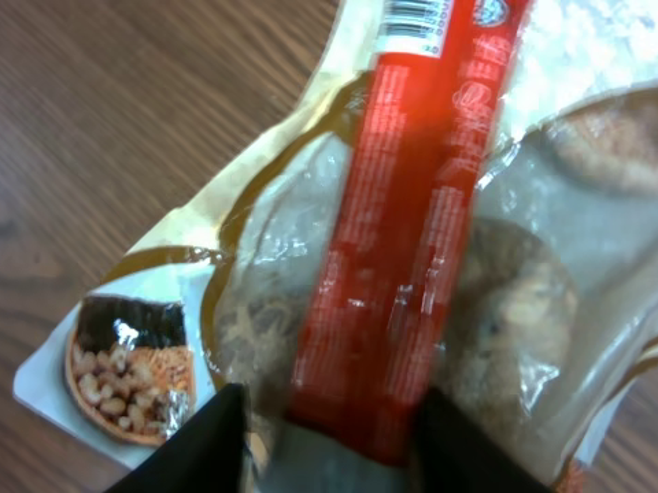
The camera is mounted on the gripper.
Operator: sideways and vertical correction to aim the gripper at the red stick packet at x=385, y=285?
A: 1.0 cm to the right; 2.7 cm up
B: 1.0 cm to the right; 2.7 cm down
Robot: A
